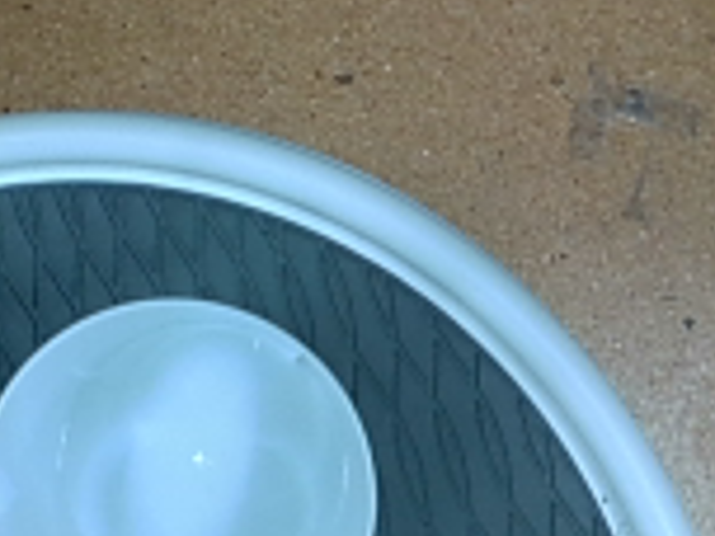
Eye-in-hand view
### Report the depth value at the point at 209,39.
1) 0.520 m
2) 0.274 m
1

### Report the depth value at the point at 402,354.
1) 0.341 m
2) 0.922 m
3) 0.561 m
1

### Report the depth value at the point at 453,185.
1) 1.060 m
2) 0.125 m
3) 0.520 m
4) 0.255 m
3

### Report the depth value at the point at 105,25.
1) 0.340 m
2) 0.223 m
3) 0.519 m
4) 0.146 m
3

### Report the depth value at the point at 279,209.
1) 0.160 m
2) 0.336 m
2

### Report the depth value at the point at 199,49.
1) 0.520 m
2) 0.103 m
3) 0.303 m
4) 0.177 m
1

